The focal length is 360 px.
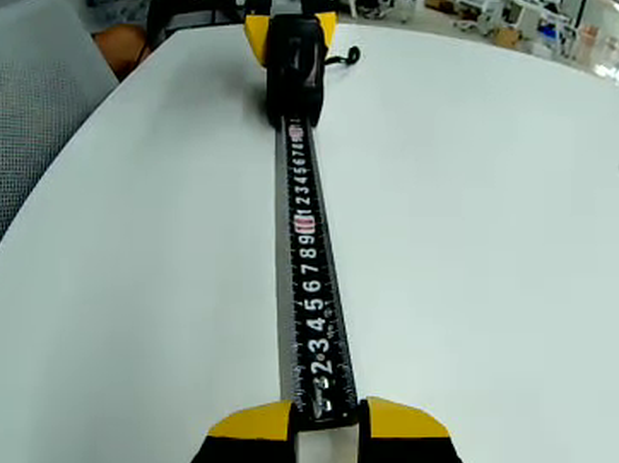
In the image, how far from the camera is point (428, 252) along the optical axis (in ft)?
0.641

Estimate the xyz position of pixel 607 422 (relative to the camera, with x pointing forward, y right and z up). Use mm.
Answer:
(118, 150, -100)

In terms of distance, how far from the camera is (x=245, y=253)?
0.187 meters

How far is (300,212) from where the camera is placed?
195 mm

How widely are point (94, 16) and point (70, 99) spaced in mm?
2303

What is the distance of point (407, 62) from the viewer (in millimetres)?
428

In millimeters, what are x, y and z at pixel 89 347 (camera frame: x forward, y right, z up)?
(140, -102, -54)

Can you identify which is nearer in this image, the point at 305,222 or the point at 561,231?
the point at 305,222

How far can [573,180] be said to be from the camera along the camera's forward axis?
0.265 metres

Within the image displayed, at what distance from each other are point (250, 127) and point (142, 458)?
0.249 metres

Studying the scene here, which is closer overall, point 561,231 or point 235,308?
point 235,308

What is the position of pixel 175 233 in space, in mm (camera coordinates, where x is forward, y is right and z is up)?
(193, -75, -1)

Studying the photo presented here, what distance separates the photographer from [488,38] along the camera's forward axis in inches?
131.28

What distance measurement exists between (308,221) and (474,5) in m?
4.682

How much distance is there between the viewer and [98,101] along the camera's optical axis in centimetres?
34.5

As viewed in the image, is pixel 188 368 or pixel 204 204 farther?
pixel 204 204

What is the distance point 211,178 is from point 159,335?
11.6 cm

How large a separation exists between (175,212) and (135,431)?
0.417 ft

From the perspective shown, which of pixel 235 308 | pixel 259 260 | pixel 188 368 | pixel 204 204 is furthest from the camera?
pixel 204 204

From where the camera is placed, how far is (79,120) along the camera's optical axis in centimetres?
31.7

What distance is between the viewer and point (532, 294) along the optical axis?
0.578ft

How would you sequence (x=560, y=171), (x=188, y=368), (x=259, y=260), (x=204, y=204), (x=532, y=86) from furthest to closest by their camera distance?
(x=532, y=86) > (x=560, y=171) > (x=204, y=204) > (x=259, y=260) > (x=188, y=368)

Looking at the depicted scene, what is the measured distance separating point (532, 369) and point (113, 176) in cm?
28.4
